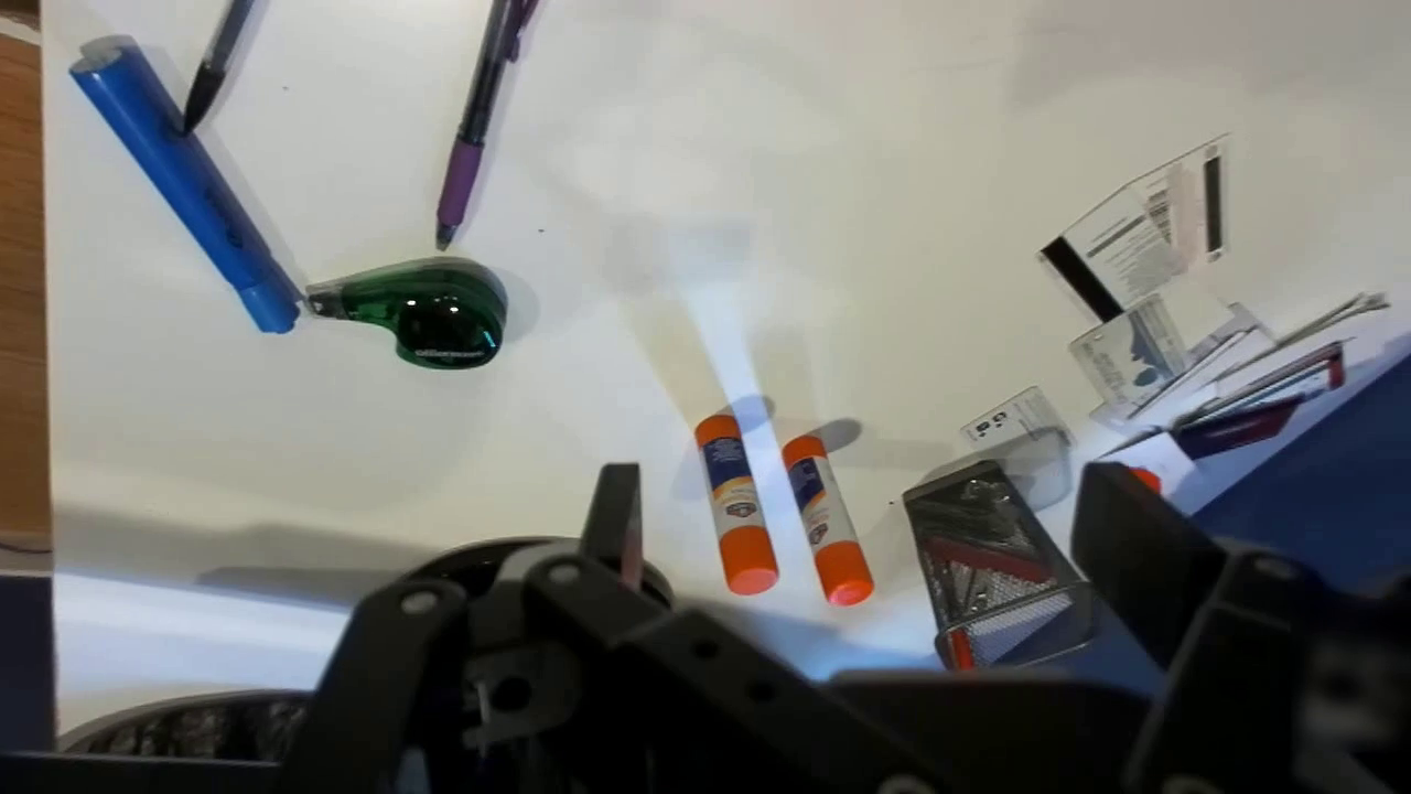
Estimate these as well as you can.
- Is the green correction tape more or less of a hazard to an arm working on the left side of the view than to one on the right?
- More.
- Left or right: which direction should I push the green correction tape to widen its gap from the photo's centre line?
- Left.
